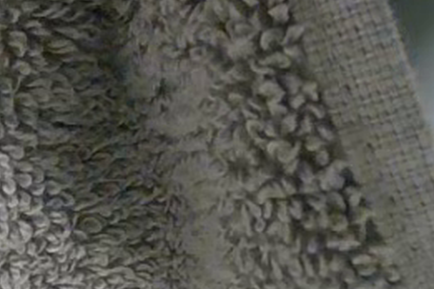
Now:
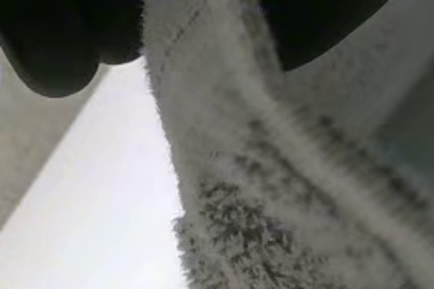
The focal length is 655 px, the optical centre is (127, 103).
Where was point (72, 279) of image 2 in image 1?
out of view
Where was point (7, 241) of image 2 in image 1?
out of view
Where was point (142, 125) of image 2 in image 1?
out of view
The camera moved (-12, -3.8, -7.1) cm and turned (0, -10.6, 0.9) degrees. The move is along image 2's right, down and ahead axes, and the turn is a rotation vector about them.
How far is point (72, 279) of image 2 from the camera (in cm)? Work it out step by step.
In image 1: out of view, so can't triangulate
Estimated depth ≈ 62.1 cm
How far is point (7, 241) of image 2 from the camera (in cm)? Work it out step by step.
In image 1: out of view, so can't triangulate
Estimated depth ≈ 74.6 cm
